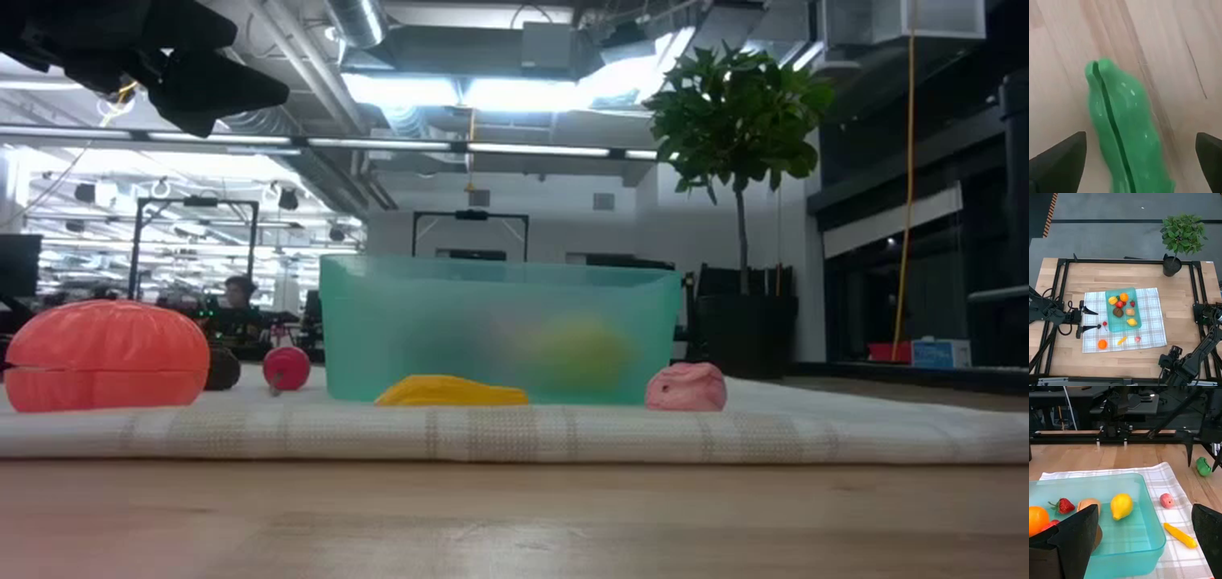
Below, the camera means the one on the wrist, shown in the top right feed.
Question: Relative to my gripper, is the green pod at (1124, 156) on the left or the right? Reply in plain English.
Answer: Compared with the jaws, the green pod at (1124, 156) is off to the left.

